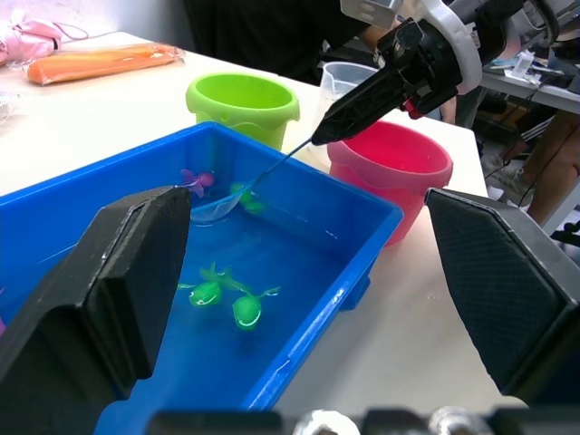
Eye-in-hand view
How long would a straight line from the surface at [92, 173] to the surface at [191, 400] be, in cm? As the crow flies, the surface at [92, 173] to the surface at [191, 400] is 15.6 cm.
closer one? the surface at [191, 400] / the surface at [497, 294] Depth-wise, of the surface at [191, 400] and the surface at [497, 294], the nearer is the surface at [497, 294].
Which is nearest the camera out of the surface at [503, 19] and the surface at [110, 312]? In the depth comparison of the surface at [503, 19] and the surface at [110, 312], the closer one is the surface at [110, 312].
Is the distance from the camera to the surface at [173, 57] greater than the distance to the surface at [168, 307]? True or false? True
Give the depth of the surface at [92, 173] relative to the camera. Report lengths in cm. The distance between the lens and the surface at [92, 173] is 23.5 cm.
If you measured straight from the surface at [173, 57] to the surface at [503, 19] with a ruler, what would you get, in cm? The real-world distance between the surface at [173, 57] and the surface at [503, 19] is approximately 62.4 cm.
